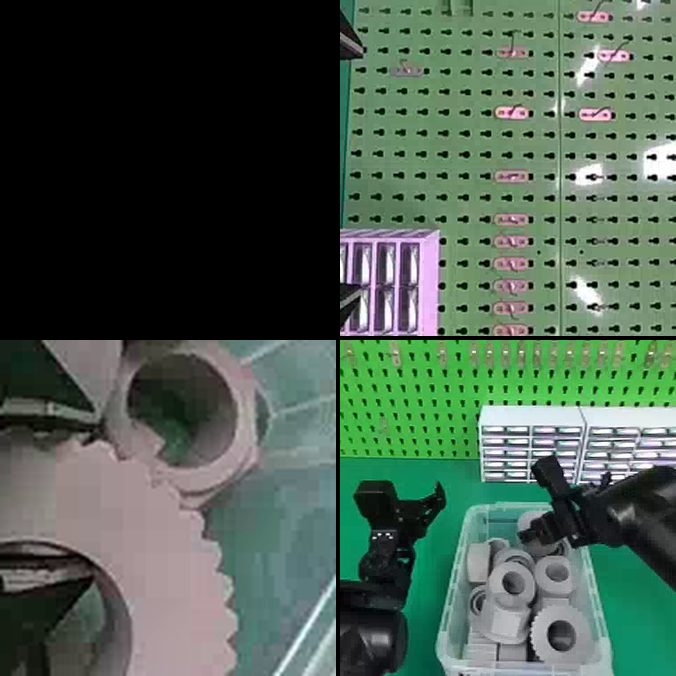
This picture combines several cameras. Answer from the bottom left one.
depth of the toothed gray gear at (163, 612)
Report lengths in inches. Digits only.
6
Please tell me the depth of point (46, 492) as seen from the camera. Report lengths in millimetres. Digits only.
159
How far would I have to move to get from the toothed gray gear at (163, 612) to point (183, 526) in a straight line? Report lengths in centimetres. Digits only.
2
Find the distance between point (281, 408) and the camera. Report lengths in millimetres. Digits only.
304
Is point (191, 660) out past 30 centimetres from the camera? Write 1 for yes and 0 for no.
0
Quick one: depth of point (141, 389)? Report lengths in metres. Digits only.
0.29
